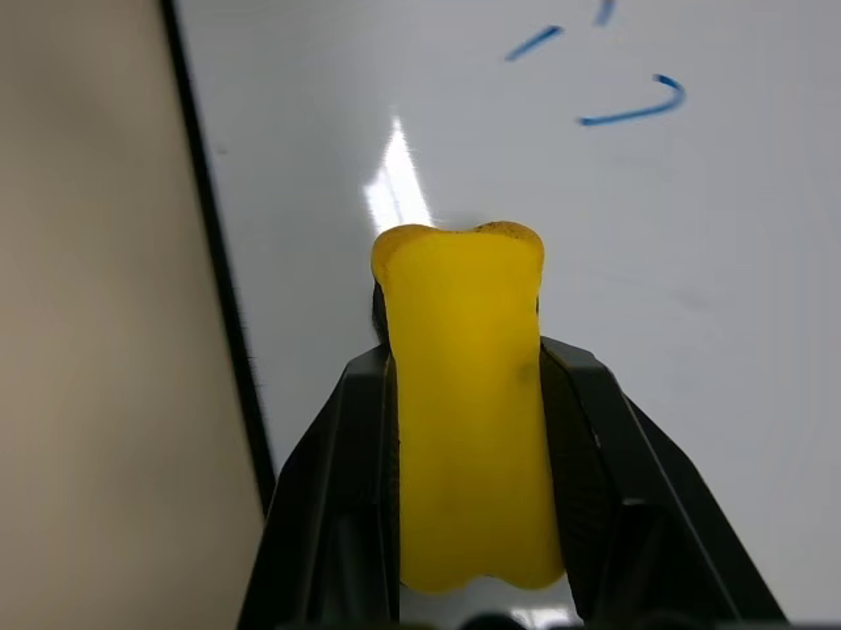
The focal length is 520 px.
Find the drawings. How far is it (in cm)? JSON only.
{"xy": [634, 114], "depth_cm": 14.4}
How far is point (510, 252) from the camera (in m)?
0.097
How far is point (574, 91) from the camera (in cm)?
14.5
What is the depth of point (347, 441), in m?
0.069
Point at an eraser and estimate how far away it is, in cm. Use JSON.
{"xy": [469, 433], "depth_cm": 8.5}
